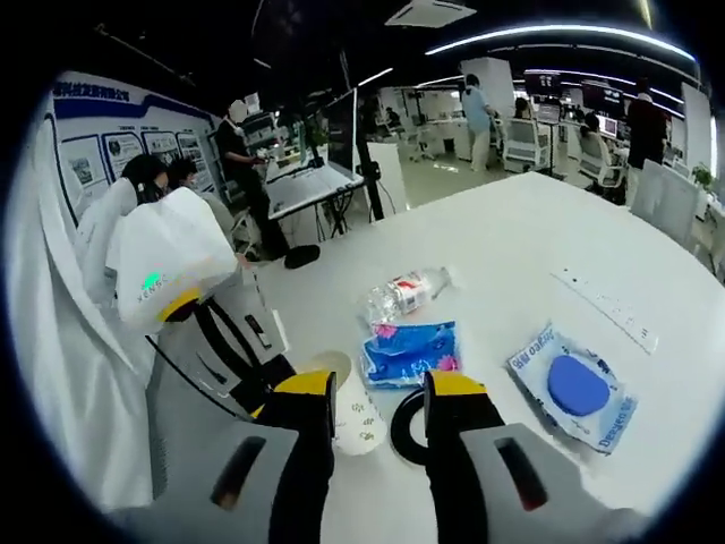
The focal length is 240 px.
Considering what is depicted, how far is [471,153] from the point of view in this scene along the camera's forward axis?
11.464 ft

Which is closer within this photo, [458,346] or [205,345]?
[205,345]

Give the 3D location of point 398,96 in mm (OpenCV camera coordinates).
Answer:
(515, -3670, 4297)

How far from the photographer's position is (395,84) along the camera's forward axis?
413.0 centimetres

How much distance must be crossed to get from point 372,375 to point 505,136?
317.3 centimetres

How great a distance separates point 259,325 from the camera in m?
0.137

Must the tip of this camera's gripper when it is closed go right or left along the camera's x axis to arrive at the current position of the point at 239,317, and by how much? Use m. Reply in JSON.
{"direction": "left", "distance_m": 0.096}

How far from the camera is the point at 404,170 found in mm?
3926

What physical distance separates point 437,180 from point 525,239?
299.1 centimetres

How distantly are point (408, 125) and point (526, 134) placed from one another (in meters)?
3.087

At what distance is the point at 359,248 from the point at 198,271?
524 mm

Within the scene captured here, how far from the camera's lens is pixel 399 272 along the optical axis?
493 millimetres

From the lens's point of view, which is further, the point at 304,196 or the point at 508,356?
the point at 304,196

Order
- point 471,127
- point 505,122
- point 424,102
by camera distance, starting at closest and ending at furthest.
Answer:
1. point 505,122
2. point 471,127
3. point 424,102

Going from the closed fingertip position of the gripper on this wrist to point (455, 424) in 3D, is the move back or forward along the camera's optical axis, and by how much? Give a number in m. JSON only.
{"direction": "back", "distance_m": 0.066}

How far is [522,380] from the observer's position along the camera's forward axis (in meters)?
0.237

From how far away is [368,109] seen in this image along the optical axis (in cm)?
448.3

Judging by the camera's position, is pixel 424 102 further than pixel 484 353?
Yes

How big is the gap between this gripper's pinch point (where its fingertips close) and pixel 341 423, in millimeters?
66

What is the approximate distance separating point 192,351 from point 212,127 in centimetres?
562.8

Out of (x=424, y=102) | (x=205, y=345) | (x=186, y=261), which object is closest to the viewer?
(x=186, y=261)

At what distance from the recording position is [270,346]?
0.456 ft

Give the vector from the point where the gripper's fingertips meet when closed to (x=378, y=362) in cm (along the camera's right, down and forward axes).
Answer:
(-0.5, 8.0, 18.6)

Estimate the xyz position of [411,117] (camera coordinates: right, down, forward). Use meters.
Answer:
(0.812, -3.219, 4.486)

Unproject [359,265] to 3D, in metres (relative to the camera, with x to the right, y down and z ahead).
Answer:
(-0.034, 0.003, 0.540)

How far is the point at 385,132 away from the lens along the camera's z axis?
4672 millimetres

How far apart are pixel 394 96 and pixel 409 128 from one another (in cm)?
84.7
